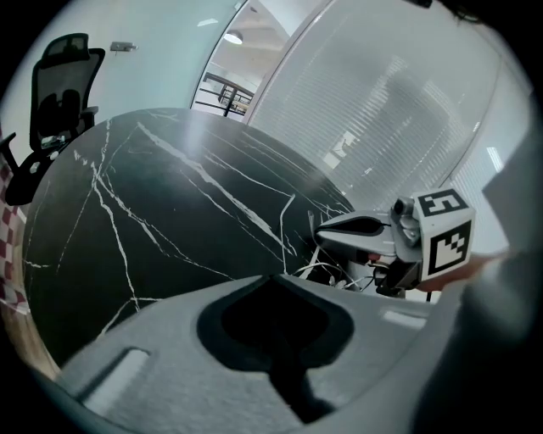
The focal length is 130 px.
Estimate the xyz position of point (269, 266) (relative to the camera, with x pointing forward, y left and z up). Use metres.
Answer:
(0.120, 0.003, -0.048)

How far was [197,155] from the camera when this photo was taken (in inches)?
6.70

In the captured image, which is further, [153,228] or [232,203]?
[232,203]

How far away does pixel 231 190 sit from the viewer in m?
0.162

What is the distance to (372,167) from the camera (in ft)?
1.528

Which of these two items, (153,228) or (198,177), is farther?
(198,177)

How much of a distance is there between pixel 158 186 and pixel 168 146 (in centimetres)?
9.7

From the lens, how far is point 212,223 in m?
0.117

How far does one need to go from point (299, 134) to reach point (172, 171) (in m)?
0.629

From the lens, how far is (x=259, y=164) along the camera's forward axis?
0.847 feet

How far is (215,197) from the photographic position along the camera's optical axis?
0.140m

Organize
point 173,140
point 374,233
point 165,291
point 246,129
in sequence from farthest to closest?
point 246,129 > point 173,140 > point 374,233 > point 165,291

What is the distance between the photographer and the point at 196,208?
4.60 inches

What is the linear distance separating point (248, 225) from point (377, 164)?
633mm

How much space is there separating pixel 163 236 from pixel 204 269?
0.139 feet

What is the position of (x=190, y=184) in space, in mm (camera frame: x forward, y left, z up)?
(131, 95, 38)

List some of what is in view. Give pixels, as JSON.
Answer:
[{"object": "glasses", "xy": [332, 272]}]

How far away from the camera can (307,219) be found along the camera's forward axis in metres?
0.215
